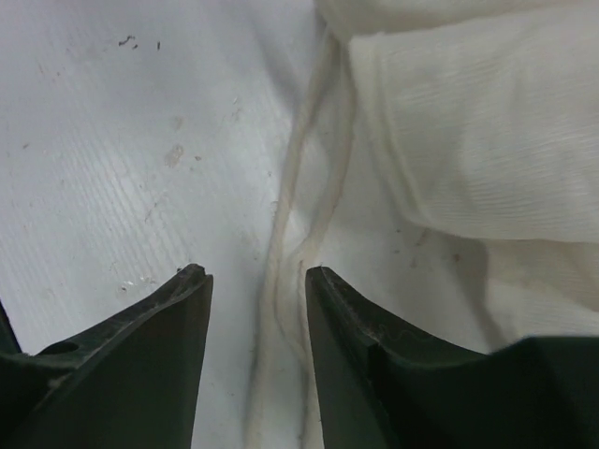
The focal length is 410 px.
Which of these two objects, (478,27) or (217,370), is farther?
(217,370)

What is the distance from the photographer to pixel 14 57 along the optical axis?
7.46 inches

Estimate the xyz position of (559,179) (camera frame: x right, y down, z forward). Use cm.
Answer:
(5.5, -1.0, 9.1)

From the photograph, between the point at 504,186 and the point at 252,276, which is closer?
the point at 504,186

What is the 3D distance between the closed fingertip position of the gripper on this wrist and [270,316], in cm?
6.5

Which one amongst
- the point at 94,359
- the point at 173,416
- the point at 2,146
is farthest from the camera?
the point at 2,146

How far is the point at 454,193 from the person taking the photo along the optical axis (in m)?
0.103

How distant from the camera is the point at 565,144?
89 mm

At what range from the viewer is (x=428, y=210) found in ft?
0.362

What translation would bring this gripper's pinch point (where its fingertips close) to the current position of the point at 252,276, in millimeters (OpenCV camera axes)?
(-9, 8, 57)

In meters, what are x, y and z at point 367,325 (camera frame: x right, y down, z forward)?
(0.014, 0.022, 0.089)

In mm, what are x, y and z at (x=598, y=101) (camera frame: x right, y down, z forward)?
(59, -25, 85)

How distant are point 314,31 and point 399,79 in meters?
0.127

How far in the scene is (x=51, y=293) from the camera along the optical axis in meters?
0.193

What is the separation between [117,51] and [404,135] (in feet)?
0.535

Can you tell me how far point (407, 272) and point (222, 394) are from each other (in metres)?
0.114

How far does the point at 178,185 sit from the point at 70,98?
69 mm

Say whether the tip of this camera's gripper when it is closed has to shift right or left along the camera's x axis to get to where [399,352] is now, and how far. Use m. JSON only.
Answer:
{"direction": "right", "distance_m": 0.033}

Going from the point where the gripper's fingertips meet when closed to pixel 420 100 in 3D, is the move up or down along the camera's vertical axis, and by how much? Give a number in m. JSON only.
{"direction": "up", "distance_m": 0.047}

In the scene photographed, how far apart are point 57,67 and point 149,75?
0.046 m

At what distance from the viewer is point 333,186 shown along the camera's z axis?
0.210 m

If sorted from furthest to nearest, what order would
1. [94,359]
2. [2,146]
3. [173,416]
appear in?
1. [2,146]
2. [173,416]
3. [94,359]

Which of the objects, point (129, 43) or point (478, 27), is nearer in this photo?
point (478, 27)

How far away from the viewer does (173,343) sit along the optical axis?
0.287 ft

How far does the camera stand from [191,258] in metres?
0.202

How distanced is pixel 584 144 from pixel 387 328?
55 mm

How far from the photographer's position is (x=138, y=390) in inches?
2.56
